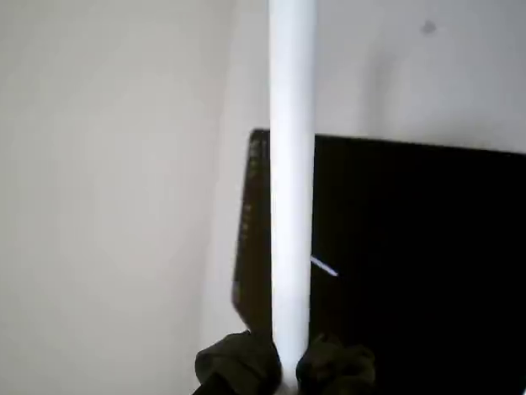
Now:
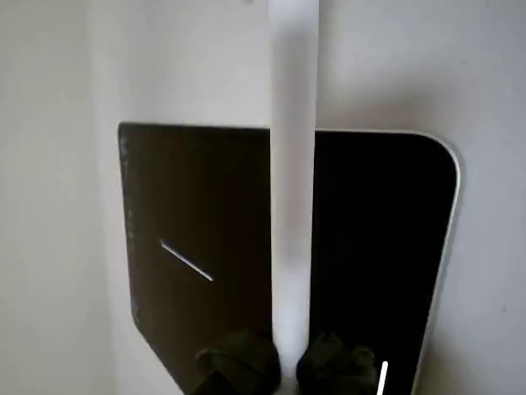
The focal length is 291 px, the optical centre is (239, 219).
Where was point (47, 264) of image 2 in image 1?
[160, 236]
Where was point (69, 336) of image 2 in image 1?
[166, 301]
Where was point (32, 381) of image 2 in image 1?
[131, 333]
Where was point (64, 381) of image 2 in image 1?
[155, 339]
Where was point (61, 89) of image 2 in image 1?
[193, 88]
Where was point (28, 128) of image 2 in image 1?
[164, 119]
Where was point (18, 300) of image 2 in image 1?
[134, 262]
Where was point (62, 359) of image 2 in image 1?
[157, 319]
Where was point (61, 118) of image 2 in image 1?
[189, 112]
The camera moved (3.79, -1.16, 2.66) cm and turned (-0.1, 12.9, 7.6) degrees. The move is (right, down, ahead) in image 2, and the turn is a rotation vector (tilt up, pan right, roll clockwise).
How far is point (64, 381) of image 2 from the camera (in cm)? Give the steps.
In image 1: (155, 339)
Lens distortion: small
With the camera's turn undone = (155, 339) rotated by (0.1, -12.9, -7.6) degrees = (97, 365)
Shift in x = 97 - 64 = 33 px
Pixels from centre = 97 - 239 = -142 px
Depth = (focal length * move right - pixels from centre * move ahead) / shift = (291 * 3.79 - (-142) * 2.66) / 33 = (1102.89 - (-377.72)) / 33 = 1480.61 / 33 = 44.9 cm
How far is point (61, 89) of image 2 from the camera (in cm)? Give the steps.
In image 1: (193, 88)
Lens distortion: small
With the camera's turn undone = (193, 88) rotated by (0.1, -12.9, -7.6) degrees = (103, 90)
Shift in x = 103 - 61 = 42 px
Pixels from centre = 103 - 239 = -136 px
Depth = (focal length * move right - pixels from centre * move ahead) / shift = (291 * 3.79 - (-136) * 2.66) / 42 = (1102.89 - (-361.76)) / 42 = 1464.65 / 42 = 34.9 cm
